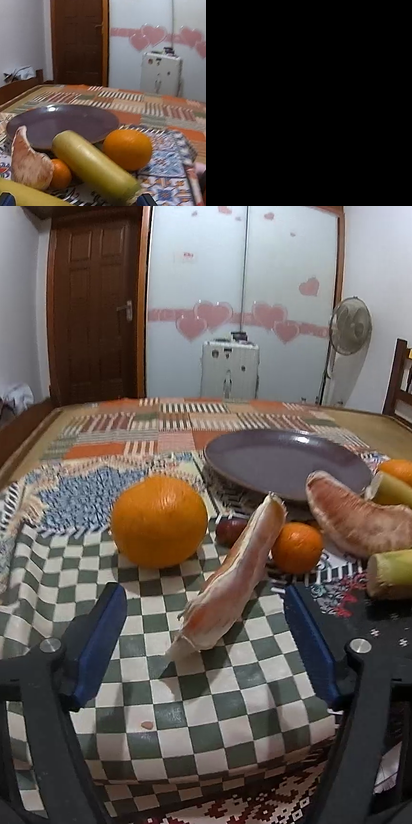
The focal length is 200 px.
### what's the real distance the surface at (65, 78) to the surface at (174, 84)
~1.76 metres

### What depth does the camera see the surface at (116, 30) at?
~2.11 metres

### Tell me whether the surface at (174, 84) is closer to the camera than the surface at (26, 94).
no

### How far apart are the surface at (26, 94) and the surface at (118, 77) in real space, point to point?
~1.22 metres

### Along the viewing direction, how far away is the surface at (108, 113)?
~0.38 metres

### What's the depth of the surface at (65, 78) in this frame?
~3.00 metres

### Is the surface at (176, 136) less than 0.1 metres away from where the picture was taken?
no

